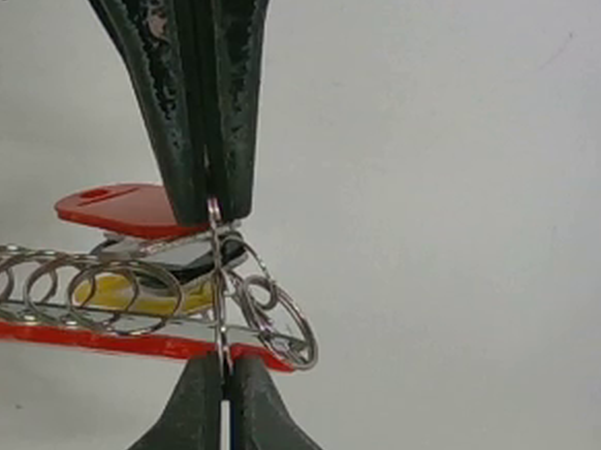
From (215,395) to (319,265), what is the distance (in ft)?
0.876

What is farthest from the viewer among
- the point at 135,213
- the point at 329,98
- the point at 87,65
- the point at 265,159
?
the point at 329,98

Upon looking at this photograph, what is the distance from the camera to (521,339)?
514 millimetres

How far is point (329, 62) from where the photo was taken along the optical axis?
39.2 centimetres

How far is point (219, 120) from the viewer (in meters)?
0.116

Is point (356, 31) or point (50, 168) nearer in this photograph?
point (50, 168)

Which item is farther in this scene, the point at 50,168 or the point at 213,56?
the point at 50,168

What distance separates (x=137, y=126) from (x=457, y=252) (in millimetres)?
222

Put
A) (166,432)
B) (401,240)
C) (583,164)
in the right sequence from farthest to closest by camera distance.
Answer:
(583,164) > (401,240) > (166,432)

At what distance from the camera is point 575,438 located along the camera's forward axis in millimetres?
564

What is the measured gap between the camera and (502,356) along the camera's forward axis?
1.636 ft

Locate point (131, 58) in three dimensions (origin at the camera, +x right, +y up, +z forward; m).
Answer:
(-0.022, 0.022, 0.107)

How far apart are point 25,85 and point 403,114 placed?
0.214m

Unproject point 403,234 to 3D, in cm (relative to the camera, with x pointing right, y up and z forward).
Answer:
(5.4, -0.5, 43.1)

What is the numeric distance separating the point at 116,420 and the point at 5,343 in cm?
5.6

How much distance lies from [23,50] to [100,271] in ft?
0.511

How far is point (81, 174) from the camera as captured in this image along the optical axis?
296 mm

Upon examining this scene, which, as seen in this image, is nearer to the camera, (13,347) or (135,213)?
(135,213)

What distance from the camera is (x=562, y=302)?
0.552 meters

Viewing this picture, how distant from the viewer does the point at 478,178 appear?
0.481m

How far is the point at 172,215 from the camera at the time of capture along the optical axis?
144 mm

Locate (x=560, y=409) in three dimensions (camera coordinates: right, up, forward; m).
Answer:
(0.175, -0.125, 0.550)

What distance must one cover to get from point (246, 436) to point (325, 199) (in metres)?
0.291
